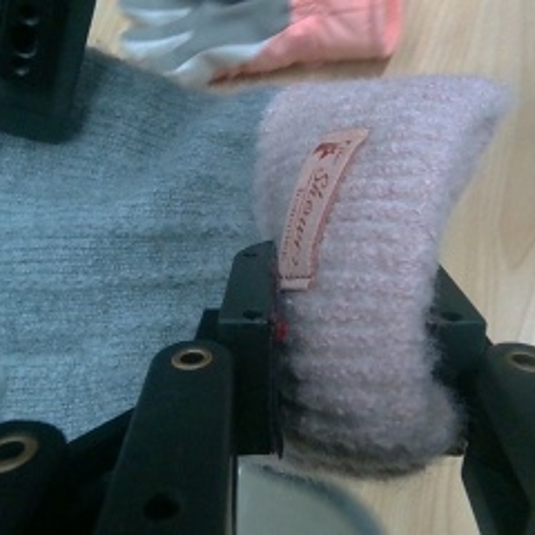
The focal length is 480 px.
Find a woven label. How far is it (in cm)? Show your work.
Pixel: (328, 159)
Opposite edges: (283, 289), (341, 132)
Apparent size = √((341 - 283)² + (289 - 132)²) = 167 px
True size ≈ 3.6 cm
Distance = focal length × true size / apparent size = 480 × 3.6 / 167 = 10.3 cm
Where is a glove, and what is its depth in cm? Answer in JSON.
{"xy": [250, 36], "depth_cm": 31.5}
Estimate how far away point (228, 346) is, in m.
0.075
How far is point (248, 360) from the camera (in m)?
0.075
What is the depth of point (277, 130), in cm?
12.1
